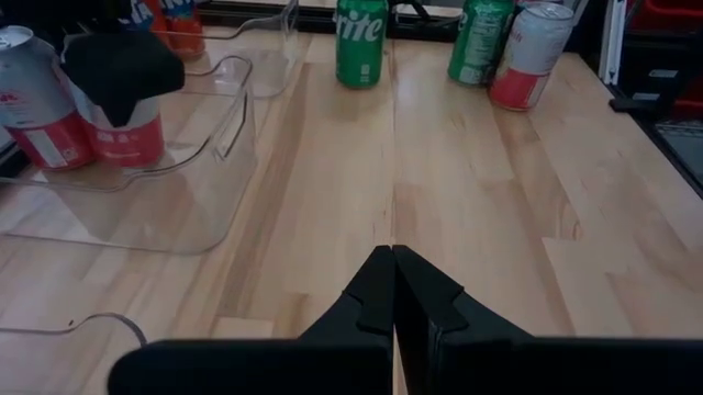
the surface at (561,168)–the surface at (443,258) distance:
21 centimetres
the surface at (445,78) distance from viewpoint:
55 centimetres
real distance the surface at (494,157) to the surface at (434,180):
9 centimetres
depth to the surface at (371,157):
41 centimetres
